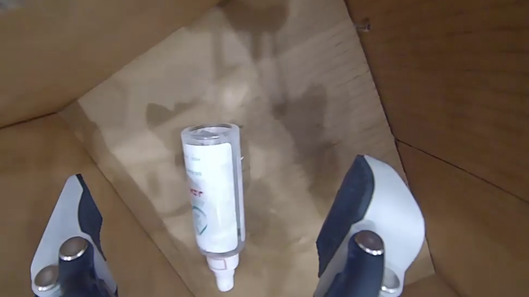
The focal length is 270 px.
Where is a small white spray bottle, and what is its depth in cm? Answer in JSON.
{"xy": [213, 198], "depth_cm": 18.0}
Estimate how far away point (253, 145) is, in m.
0.211
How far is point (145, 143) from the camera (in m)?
0.216
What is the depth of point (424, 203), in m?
0.207
